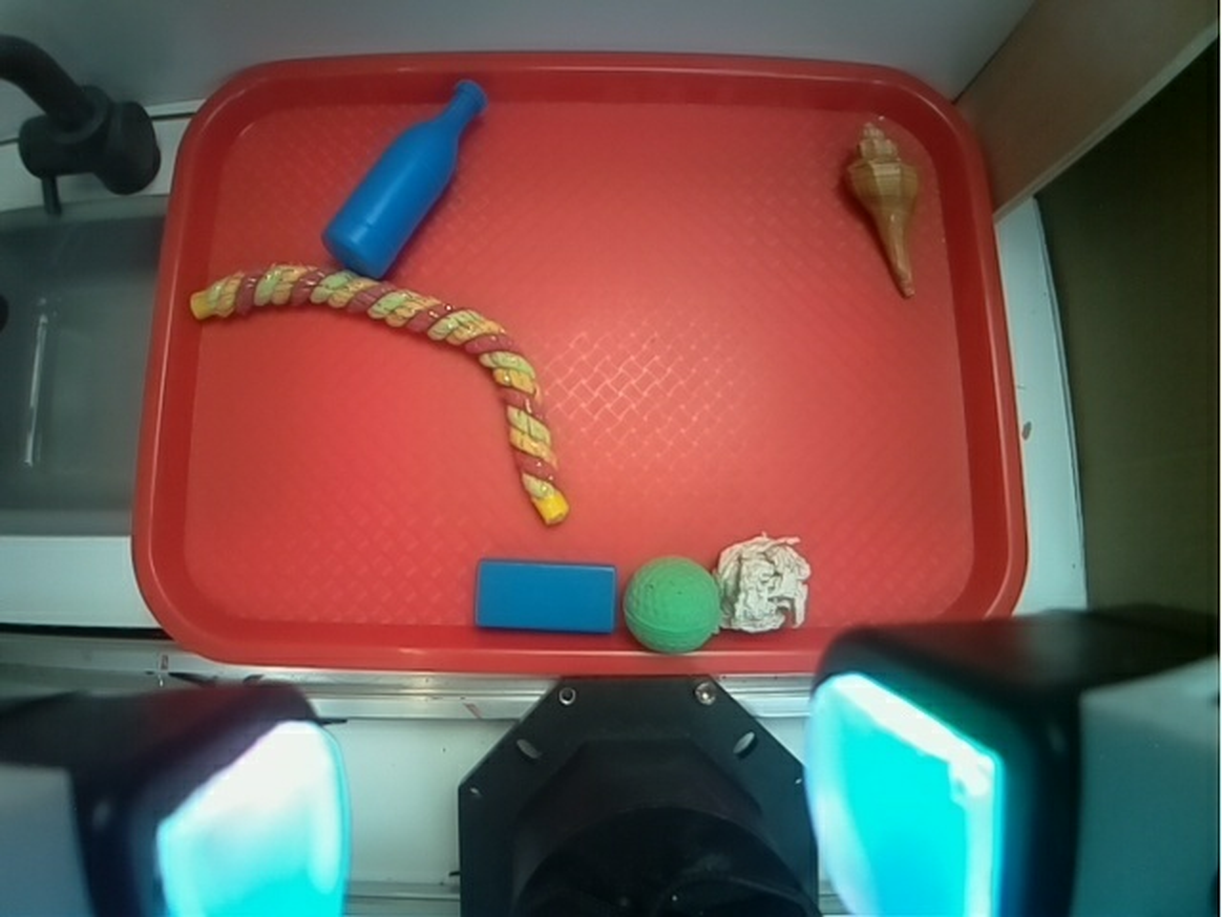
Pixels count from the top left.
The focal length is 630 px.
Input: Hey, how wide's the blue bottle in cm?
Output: About 3.5 cm
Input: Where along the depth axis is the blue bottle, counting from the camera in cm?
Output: About 31.3 cm
